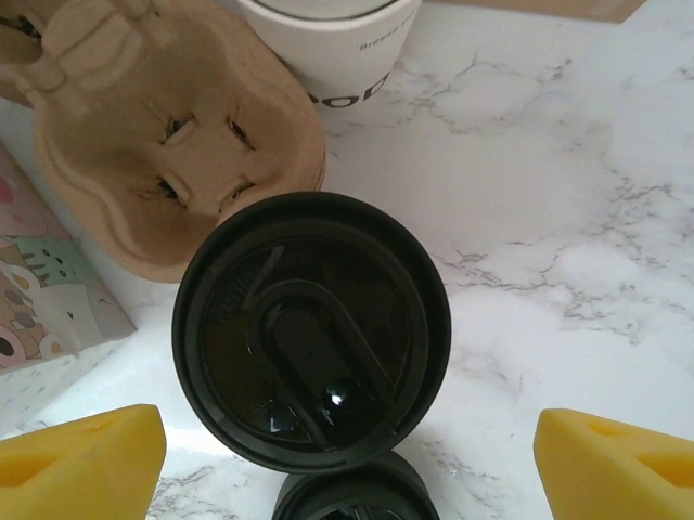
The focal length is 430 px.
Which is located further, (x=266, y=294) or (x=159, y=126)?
(x=159, y=126)

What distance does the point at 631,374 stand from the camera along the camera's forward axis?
0.243 metres

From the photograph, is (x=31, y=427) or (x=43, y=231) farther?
(x=31, y=427)

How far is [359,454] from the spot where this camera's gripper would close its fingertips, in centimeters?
3.8

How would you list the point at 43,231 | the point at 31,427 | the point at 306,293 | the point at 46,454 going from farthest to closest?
the point at 31,427 > the point at 43,231 > the point at 306,293 > the point at 46,454

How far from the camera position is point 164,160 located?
20.5 centimetres

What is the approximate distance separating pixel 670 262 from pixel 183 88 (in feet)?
0.908

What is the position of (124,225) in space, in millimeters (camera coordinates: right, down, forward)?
(-92, -16, 176)

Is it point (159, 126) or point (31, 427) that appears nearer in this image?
point (159, 126)

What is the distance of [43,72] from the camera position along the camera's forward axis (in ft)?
0.549

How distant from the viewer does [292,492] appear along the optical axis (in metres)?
0.207

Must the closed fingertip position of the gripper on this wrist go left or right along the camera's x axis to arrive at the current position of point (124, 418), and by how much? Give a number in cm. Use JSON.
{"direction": "left", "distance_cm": 4.3}

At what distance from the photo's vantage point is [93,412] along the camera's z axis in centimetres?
24.5

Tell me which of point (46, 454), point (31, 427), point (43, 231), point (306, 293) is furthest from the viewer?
point (31, 427)

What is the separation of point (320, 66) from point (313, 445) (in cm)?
14.2

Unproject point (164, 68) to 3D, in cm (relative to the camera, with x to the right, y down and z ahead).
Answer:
(-7.9, -8.5, 18.4)

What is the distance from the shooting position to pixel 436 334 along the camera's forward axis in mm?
130

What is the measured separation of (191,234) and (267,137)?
5.7cm

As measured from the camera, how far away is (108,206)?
0.179 m

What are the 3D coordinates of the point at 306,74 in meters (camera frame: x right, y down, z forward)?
(-0.018, -0.081, 0.183)

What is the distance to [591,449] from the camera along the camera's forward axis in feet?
0.239

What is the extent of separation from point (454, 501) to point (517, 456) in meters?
0.044

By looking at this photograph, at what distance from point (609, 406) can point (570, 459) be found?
0.201 meters

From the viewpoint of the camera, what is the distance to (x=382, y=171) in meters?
0.245

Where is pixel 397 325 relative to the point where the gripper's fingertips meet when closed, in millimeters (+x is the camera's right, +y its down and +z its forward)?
(15, -17, 34)

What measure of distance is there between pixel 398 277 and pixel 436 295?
1.4 centimetres

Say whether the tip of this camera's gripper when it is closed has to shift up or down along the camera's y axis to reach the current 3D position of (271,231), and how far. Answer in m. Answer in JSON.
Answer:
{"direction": "up", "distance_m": 0.045}
